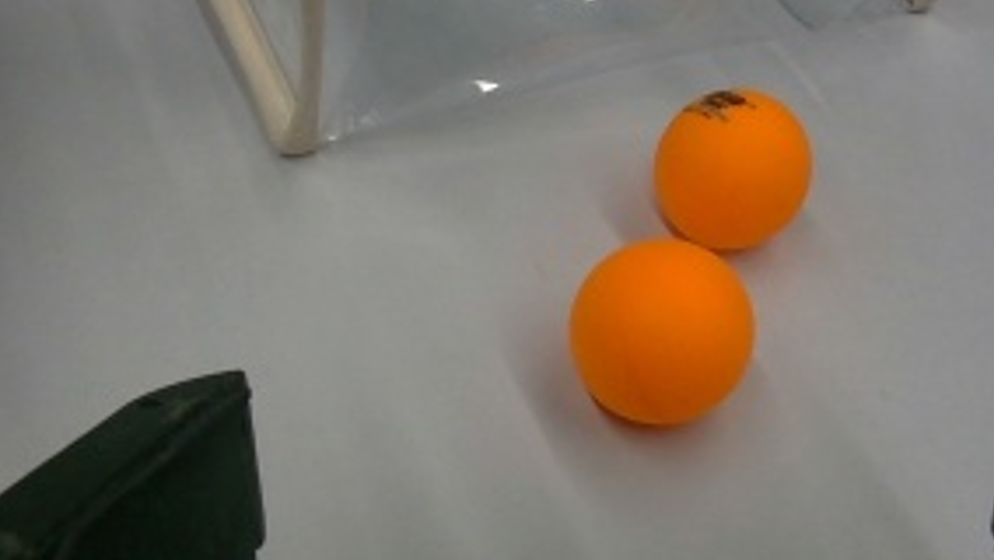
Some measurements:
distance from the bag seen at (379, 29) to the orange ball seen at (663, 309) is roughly 15 centimeters
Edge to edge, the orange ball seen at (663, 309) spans 4 centimeters.
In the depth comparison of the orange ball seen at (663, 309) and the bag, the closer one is the orange ball.
